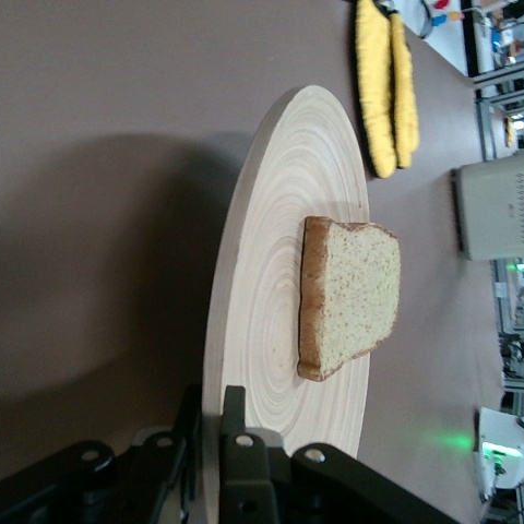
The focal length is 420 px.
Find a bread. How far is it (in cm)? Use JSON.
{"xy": [352, 264], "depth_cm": 29.2}
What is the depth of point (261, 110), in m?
0.354
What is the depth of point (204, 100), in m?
0.294
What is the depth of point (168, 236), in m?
0.256
